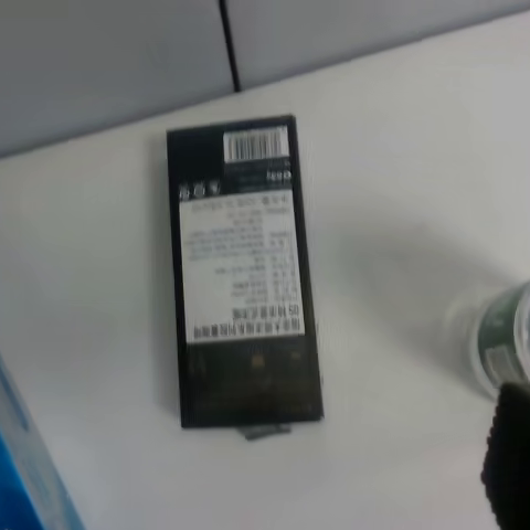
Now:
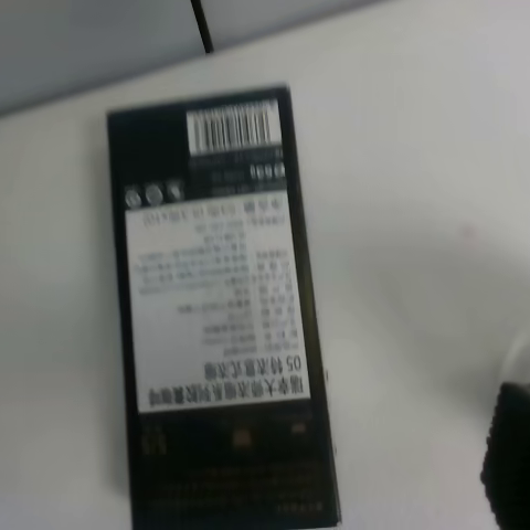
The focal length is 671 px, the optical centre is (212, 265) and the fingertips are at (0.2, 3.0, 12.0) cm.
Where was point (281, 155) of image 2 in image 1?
[288, 164]
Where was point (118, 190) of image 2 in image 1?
[174, 187]
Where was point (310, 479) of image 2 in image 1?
[303, 389]
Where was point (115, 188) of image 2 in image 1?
[171, 185]
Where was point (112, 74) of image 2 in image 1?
[166, 104]
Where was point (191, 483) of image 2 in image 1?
[222, 392]
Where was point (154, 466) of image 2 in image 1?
[196, 380]
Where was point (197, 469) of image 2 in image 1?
[226, 383]
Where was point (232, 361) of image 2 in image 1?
[251, 307]
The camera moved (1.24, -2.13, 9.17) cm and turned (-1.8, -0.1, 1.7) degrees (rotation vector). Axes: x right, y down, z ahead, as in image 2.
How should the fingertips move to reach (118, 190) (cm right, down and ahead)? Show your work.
In image 1: (174, 187)
Lens distortion: small
Corrected for the turn = (174, 187) rotated by (1.8, 0.1, -1.7) degrees = (172, 167)
Disparity in x = 172 - 118 = 54 px
Pixels from centre = 172 - 212 = -40 px
Depth = (focal length * move right - pixels from centre * move ahead) / disparity = (671 * 1.24 - (-40) * 9.17) / 54 = (832.04 - (-366.8)) / 54 = 1198.84 / 54 = 22.2 cm
Right of the camera = (x - centre x) * depth / focal length = (118 - 212) * 22.2 / 671 = -3.1 cm
Down from the camera = (y - centre y) * depth / focal length = (190 - 265) * 22.2 / 671 = -2.5 cm
From the fingertips = (right, down, depth) - fingertips = (-3.1, -2.5, 22.2) - (0.2, 3.0, 12.0) = (-3.3, -5.5, 10.2) cm
Between the fingers? no
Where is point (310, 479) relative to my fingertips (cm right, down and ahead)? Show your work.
In image 1: (303, 389)
Lens distortion: small
Corrected for the turn = (303, 389) rotated by (1.8, 0.1, -1.7) degrees = (307, 365)
Disparity in y = 365 - 479 = -114 px
Pixels from centre = 365 - 265 = 100 px
Depth = (focal length * move down - pixels from centre * move ahead) / disparity = (671 * (-2.13) - 100 * 9.17) / (-114) = (-1429.23 - 917) / (-114) = -2346.23 / (-114) = 20.6 cm
Right of the camera = (x - centre x) * depth / focal length = (310 - 212) * 20.6 / 671 = 3.0 cm
Down from the camera = (y - centre y) * depth / focal length = (479 - 265) * 20.6 / 671 = 6.6 cm
From the fingertips = (right, down, depth) - fingertips = (3.0, 6.6, 20.6) - (0.2, 3.0, 12.0) = (2.8, 3.6, 8.6) cm
Between the fingers? no
